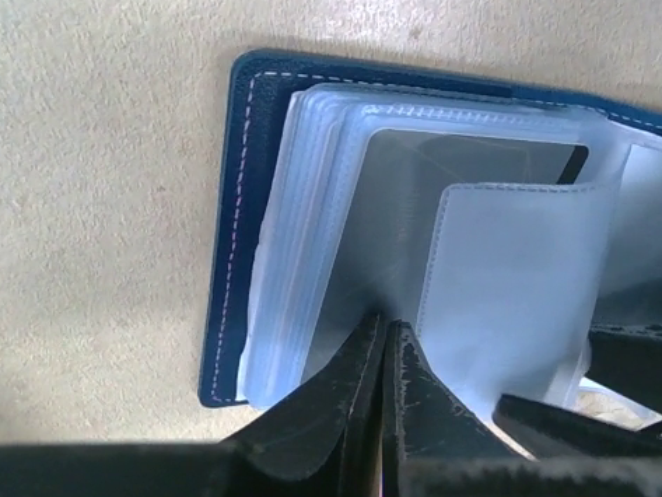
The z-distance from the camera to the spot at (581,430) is fourteen centimetres.
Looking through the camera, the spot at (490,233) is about fourteen centimetres away.
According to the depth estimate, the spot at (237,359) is sixteen centimetres from the camera.
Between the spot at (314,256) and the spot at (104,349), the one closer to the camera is the spot at (314,256).
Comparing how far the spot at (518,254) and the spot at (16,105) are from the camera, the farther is the spot at (518,254).
